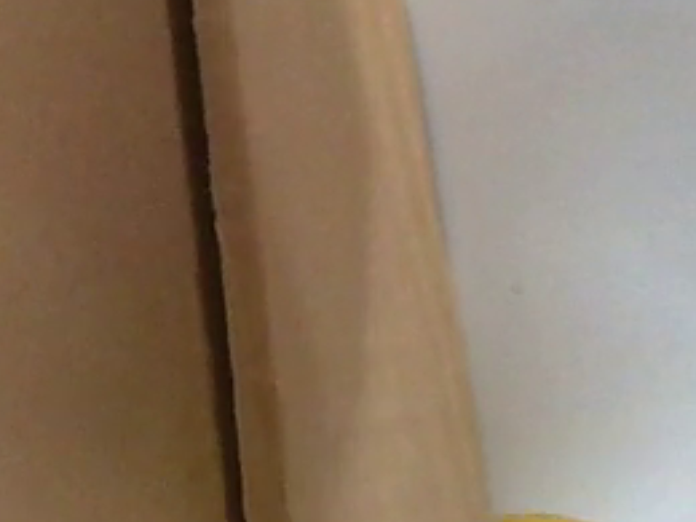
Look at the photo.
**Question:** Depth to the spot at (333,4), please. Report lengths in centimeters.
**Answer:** 12.7 centimeters.

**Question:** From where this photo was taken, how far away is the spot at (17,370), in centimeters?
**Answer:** 11.4 centimeters.

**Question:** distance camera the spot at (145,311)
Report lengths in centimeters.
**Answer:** 10.5 centimeters.

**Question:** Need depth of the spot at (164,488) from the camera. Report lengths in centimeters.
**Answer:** 10.4 centimeters.

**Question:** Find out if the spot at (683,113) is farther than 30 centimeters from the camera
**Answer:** No.

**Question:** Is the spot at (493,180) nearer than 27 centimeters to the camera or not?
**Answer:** Yes.

